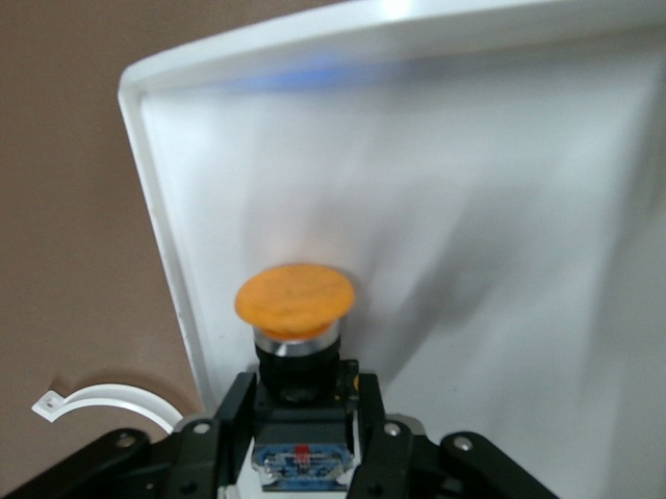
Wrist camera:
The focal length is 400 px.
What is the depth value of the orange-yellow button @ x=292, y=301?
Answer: Around 128 mm.
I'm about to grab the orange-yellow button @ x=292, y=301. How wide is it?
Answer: roughly 38 mm
